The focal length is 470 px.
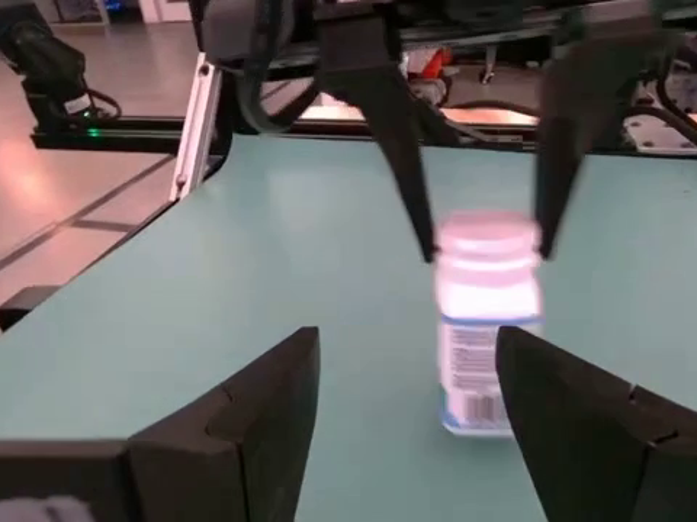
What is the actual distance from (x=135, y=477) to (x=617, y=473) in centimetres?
6.0

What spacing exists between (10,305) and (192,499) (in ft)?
1.092

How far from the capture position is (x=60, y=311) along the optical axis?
0.294 metres

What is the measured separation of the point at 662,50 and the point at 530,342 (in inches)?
3.98

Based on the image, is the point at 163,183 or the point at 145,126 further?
the point at 163,183

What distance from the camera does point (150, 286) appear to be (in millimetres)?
311

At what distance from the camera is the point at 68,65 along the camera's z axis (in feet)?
1.745

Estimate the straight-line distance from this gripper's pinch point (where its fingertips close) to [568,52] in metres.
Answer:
0.100

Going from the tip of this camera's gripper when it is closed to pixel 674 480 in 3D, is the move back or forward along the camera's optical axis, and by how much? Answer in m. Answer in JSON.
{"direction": "back", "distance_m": 0.057}

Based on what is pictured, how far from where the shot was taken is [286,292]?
0.297 meters

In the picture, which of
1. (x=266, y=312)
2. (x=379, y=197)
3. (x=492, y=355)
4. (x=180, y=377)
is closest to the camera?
(x=492, y=355)

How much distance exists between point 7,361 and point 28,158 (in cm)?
330.1

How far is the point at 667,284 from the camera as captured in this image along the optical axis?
0.904 ft

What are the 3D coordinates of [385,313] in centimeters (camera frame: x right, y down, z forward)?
(2.2, 3.1, 27.3)

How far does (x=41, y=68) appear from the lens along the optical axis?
52.1cm

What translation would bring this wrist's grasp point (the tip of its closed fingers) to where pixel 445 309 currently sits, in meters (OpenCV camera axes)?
(0.020, -0.002, 0.055)

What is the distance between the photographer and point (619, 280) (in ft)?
0.923

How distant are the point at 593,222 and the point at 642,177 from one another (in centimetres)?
9.8

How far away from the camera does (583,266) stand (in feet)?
0.970

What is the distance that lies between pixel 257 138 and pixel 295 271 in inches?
10.29

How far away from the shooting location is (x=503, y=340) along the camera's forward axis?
0.101m

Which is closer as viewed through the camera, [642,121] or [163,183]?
[642,121]

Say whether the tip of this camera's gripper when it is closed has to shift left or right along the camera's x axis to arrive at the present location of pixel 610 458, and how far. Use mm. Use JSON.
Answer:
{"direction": "right", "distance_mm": 23}

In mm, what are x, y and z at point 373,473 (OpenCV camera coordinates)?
(11, 88, 193)

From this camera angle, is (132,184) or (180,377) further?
(132,184)

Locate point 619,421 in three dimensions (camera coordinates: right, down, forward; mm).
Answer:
(36, 22, 61)

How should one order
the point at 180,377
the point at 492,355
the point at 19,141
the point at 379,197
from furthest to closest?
1. the point at 19,141
2. the point at 379,197
3. the point at 180,377
4. the point at 492,355
